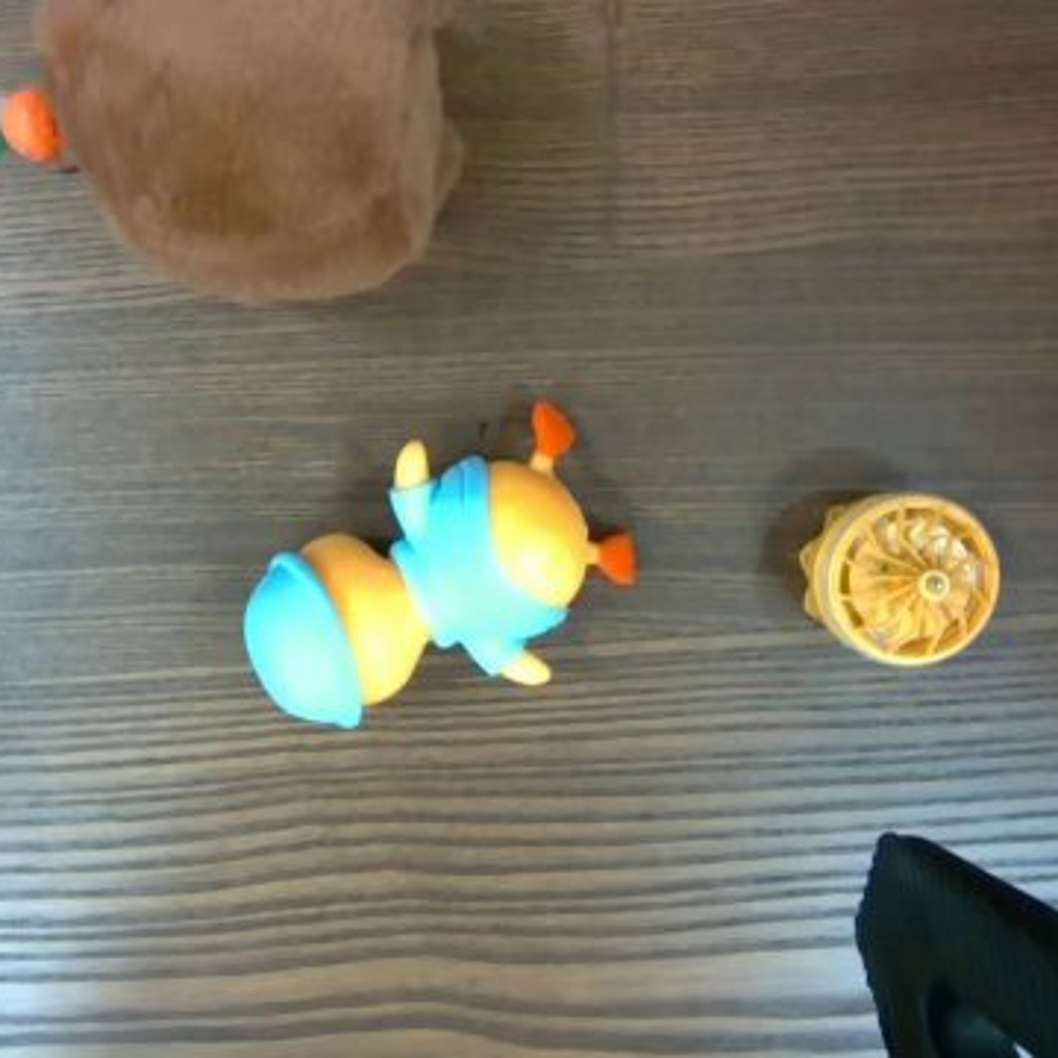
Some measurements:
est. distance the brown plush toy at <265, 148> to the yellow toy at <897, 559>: 20.9 cm.
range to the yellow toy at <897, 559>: 27.6 cm.
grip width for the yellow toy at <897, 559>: 5.2 cm.
